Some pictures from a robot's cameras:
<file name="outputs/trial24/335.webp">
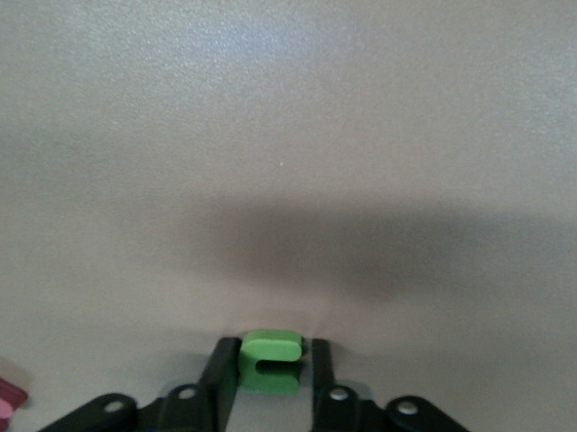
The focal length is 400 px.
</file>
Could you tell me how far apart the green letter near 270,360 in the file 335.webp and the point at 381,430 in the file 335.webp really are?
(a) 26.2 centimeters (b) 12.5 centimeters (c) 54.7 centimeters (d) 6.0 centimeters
d
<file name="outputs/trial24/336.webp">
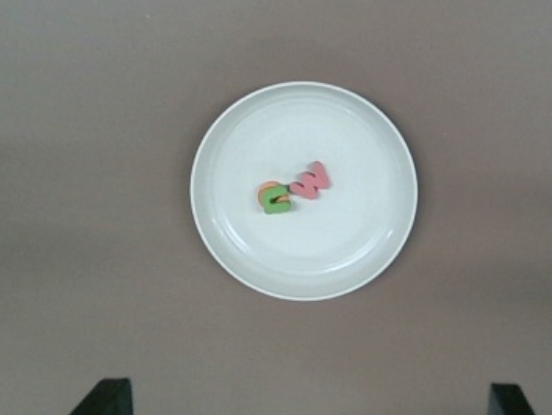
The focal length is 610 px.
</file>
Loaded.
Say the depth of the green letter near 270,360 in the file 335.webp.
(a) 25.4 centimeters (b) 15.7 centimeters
b
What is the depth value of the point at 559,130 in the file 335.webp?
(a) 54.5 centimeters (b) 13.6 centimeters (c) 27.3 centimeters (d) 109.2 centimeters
b
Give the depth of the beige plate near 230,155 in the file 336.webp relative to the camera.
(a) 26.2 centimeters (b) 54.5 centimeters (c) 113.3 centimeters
b
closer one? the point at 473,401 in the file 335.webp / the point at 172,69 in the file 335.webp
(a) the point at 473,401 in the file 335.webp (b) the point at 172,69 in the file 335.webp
b
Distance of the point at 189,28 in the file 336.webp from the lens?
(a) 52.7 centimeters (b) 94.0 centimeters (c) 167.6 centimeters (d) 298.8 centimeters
a
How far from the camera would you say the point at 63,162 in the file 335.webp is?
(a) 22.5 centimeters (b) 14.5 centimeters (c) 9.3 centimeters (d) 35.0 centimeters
b
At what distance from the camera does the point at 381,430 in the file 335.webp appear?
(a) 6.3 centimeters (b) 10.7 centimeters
b
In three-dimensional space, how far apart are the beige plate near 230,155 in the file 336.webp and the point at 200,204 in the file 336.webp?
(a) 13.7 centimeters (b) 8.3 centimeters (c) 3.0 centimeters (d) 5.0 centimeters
d
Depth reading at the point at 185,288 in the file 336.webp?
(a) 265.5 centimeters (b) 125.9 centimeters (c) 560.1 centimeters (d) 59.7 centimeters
d
